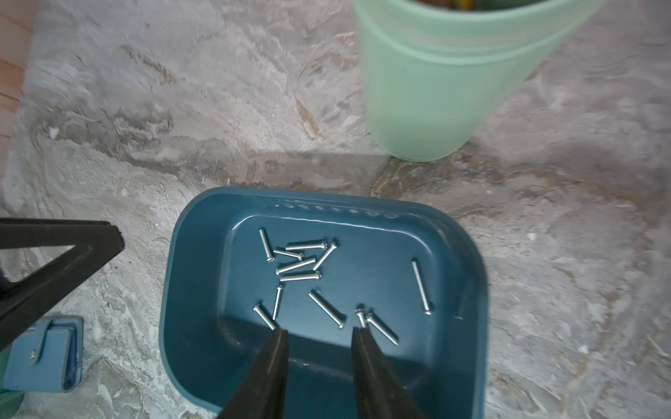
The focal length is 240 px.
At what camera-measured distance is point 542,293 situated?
19.2cm

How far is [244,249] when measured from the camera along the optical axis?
0.260m

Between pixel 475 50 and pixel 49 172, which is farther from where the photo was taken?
pixel 49 172

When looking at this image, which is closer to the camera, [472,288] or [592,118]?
[472,288]

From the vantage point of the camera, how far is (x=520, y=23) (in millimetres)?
82

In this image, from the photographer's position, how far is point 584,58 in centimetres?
20.0

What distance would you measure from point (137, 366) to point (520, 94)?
490 millimetres

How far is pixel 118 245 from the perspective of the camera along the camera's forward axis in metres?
0.135

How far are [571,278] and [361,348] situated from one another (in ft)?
0.710

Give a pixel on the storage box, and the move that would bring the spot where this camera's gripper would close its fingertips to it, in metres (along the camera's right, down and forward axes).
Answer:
[196,289], offset (-0.126, 0.027, 0.140)

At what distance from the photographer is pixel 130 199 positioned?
0.313 meters

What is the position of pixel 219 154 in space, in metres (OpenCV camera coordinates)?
(-0.125, -0.059, 0.285)

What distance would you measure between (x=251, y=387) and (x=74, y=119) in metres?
0.494

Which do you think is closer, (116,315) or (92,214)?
(116,315)

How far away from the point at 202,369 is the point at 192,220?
0.125 meters

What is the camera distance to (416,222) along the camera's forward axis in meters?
0.213

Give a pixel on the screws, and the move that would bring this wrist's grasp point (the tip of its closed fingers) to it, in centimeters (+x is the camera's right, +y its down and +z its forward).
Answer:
[298, 264], offset (-2.5, 0.4, 14.5)

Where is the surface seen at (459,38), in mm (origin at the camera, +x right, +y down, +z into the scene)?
(53, -61, 91)

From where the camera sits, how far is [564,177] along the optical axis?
0.196m
